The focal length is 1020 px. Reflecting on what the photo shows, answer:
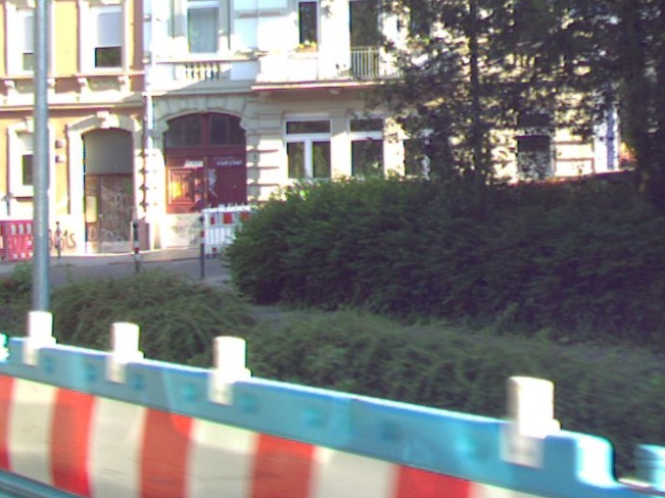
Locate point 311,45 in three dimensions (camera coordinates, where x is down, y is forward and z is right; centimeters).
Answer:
(-557, 2850, -57)

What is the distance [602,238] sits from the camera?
963cm

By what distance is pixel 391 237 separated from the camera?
11527 mm

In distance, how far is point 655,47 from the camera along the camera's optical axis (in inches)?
411

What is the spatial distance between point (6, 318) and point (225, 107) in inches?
758

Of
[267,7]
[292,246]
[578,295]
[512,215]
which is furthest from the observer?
[267,7]

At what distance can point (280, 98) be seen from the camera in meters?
28.7

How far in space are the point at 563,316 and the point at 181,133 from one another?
21140mm

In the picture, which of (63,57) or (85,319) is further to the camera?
(63,57)

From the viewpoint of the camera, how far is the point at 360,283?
39.0 ft

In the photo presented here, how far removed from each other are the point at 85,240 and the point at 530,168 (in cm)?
2113

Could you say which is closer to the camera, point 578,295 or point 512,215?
point 578,295

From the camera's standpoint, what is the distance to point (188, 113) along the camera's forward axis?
96.5ft

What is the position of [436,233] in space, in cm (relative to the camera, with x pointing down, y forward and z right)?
(-17, 1109, 115)

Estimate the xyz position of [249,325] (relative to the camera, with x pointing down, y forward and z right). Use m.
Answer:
(0.58, 8.31, -0.64)

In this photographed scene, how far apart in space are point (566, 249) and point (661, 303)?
1.07m

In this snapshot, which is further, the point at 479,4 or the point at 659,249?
the point at 479,4

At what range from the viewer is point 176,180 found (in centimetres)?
2982

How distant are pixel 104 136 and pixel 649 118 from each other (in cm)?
2248

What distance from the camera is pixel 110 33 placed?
98.2ft

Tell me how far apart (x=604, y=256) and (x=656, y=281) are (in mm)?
606

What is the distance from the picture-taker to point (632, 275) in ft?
31.1

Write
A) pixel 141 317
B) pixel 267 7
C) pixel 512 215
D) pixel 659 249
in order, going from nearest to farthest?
pixel 141 317 < pixel 659 249 < pixel 512 215 < pixel 267 7
